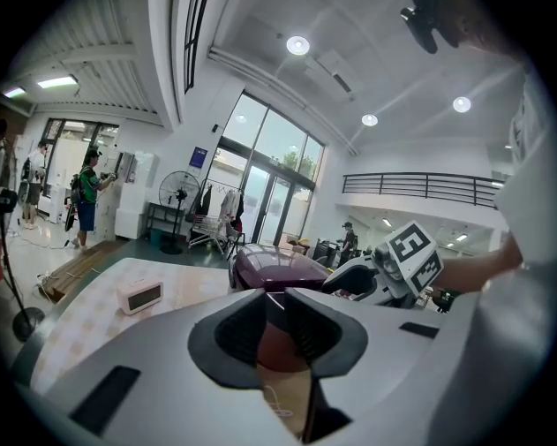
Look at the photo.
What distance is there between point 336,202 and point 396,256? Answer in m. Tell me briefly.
It's about 5.71 m.
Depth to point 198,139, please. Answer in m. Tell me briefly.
Point 198,139 sits about 2.49 m away.
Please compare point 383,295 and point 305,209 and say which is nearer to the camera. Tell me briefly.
Point 383,295 sits closer.
